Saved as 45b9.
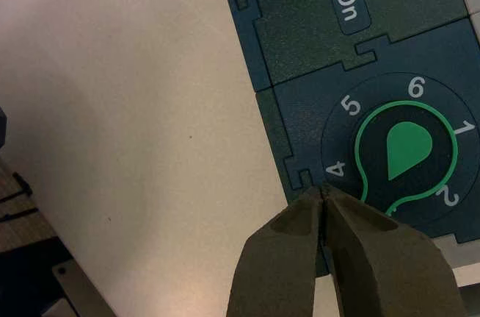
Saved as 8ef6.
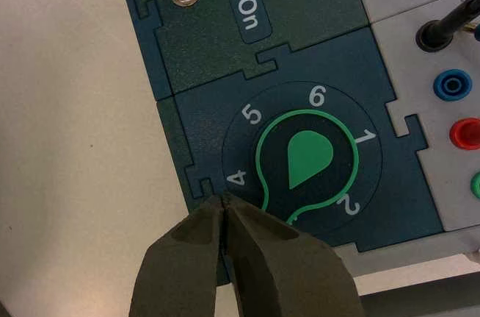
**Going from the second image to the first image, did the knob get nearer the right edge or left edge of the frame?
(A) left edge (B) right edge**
B

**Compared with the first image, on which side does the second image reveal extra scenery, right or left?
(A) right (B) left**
A

